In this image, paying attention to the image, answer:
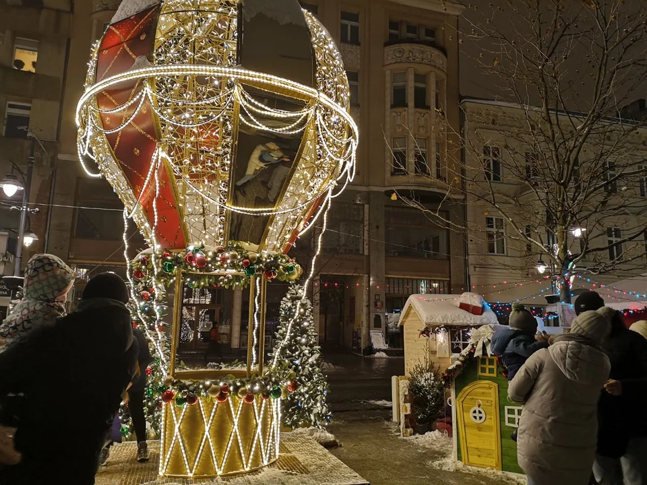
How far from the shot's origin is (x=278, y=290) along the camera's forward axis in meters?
22.7

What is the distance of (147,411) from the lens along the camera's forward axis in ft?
20.3

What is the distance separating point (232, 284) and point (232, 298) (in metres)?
16.6

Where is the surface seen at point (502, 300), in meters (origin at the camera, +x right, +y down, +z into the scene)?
(8.67, 2.79, 22.33)

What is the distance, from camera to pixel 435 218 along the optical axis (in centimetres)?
2309

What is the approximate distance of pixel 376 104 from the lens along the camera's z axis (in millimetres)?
22781

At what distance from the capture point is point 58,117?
19.7 metres

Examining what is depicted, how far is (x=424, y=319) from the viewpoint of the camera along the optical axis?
9188 millimetres

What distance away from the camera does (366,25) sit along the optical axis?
23.4 meters

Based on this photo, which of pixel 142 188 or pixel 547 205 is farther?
pixel 547 205

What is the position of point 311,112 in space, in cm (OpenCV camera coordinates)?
(-13, -139, 492)

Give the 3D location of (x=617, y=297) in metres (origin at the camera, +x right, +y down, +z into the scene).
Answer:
(7.71, 1.44, 12.10)

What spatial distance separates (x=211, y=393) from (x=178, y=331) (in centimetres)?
86

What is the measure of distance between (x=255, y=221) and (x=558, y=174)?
25.3 ft

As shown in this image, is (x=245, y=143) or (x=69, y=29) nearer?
(x=245, y=143)

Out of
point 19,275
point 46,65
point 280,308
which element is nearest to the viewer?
point 280,308

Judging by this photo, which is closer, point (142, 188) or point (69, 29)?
point (142, 188)

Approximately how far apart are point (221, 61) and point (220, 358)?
1248cm

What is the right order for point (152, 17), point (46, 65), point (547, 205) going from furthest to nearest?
point (46, 65) → point (547, 205) → point (152, 17)

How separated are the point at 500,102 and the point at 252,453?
21.8m

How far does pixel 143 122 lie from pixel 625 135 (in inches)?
402

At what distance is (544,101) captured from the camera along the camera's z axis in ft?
33.8

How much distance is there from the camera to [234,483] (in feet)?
14.7
